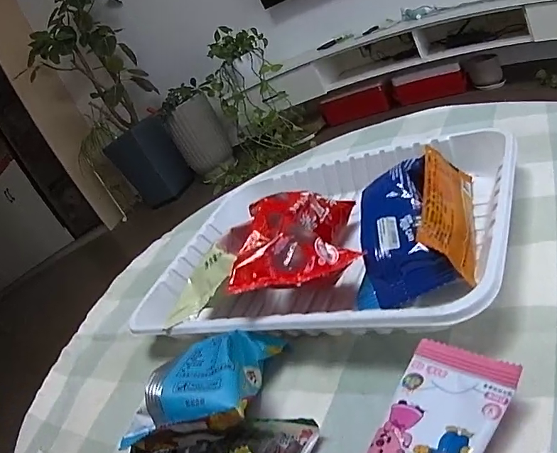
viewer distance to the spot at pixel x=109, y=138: 275.3 cm
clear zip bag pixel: Not in the image
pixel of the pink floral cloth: Not in this picture
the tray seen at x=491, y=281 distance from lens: 16.9 cm
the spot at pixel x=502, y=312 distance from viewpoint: 19.1 cm
